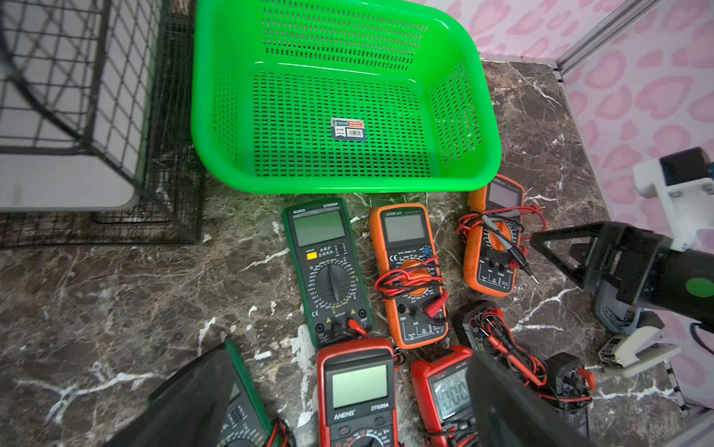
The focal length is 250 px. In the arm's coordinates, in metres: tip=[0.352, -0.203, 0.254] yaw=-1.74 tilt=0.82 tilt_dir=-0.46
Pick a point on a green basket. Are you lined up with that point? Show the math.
Green basket: at (296, 64)
Going straight down, the gripper lands at: (292, 324)
Error right in the picture ≈ -0.019 m
Error up in the picture ≈ 0.359 m
Picture right, in the arm's axes = (cos(yaw), sin(yaw)) = (cos(-1.74), sin(-1.74)) = (-0.168, -0.986)
Picture up, in the arm's axes = (-sin(yaw), cos(yaw)) = (0.986, -0.168)
Move = error right × picture right + error up × picture up = -0.019 × (-0.168, -0.986) + 0.359 × (0.986, -0.168) = (0.357, -0.042) m
New position = tip + move = (0.352, -0.203) + (0.357, -0.042) = (0.709, -0.245) m
Distance to move = √(0.357² + (-0.042)²) = 0.359 m
Lined up (within 0.02 m)? 0.359 ≥ 0.02, so no
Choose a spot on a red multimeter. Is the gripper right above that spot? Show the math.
Red multimeter: at (355, 365)
Going straight down, the gripper lands at: (292, 324)
Error right in the picture ≈ 0.063 m
Error up in the picture ≈ -0.037 m
Picture right, in the arm's axes = (cos(yaw), sin(yaw)) = (cos(-1.74), sin(-1.74)) = (-0.168, -0.986)
Picture up, in the arm's axes = (-sin(yaw), cos(yaw)) = (0.986, -0.168)
Move = error right × picture right + error up × picture up = 0.063 × (-0.168, -0.986) + (-0.037) × (0.986, -0.168) = (-0.047, -0.056) m
New position = tip + move = (0.352, -0.203) + (-0.047, -0.056) = (0.305, -0.259) m
Distance to move = √((-0.047)² + (-0.056)²) = 0.073 m
Lined up (within 0.02 m)? 0.073 ≥ 0.02, so no
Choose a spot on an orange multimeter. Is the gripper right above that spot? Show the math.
Orange multimeter: at (410, 281)
Going straight down, the gripper lands at: (292, 324)
Error right in the picture ≈ 0.134 m
Error up in the picture ≈ 0.046 m
Picture right, in the arm's axes = (cos(yaw), sin(yaw)) = (cos(-1.74), sin(-1.74)) = (-0.168, -0.986)
Picture up, in the arm's axes = (-sin(yaw), cos(yaw)) = (0.986, -0.168)
Move = error right × picture right + error up × picture up = 0.134 × (-0.168, -0.986) + 0.046 × (0.986, -0.168) = (0.023, -0.140) m
New position = tip + move = (0.352, -0.203) + (0.023, -0.140) = (0.375, -0.343) m
Distance to move = √(0.023² + (-0.140)²) = 0.142 m
Lined up (within 0.02 m)? 0.142 ≥ 0.02, so no
